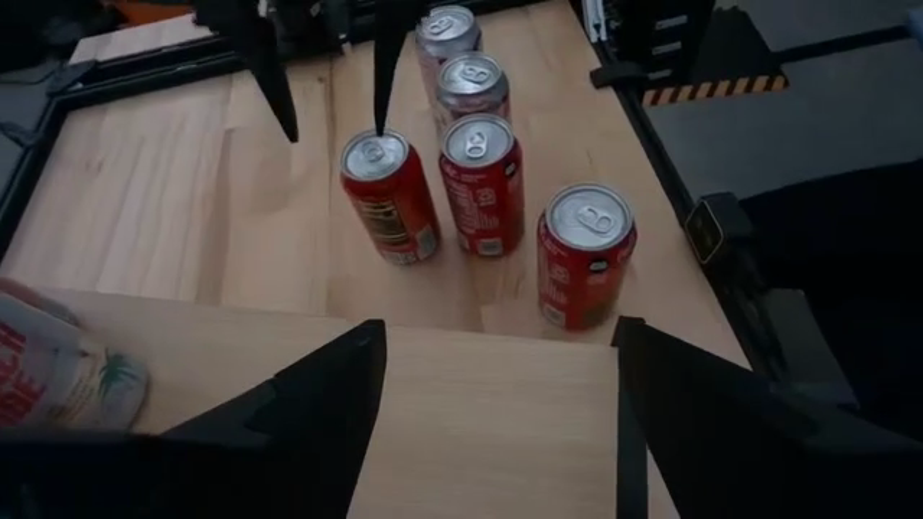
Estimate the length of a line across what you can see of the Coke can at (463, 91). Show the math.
Real span ≈ 6.1 cm
Endpoints: (436, 96), (509, 84)
Apparent span = √((509 − 436)² + (96 − 84)²) = 74 px
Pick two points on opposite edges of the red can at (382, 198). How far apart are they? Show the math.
Real span ≈ 6.2 cm
Endpoints: (355, 208), (427, 184)
Apparent span = √((427 − 355)² + (208 − 184)²) = 76 px
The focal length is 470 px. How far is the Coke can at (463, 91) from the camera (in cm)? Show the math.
Distance = focal length × real span ÷ apparent span = 470 × 6.1 ÷ 74 = 38.7 cm
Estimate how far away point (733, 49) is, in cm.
168.1
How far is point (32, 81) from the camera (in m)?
2.20
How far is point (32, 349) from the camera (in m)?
0.19
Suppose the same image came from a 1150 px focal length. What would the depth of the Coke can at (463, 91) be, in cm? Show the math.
Distance = focal length × real span ÷ apparent span = 1150 × 6.1 ÷ 74 = 94.8 cm
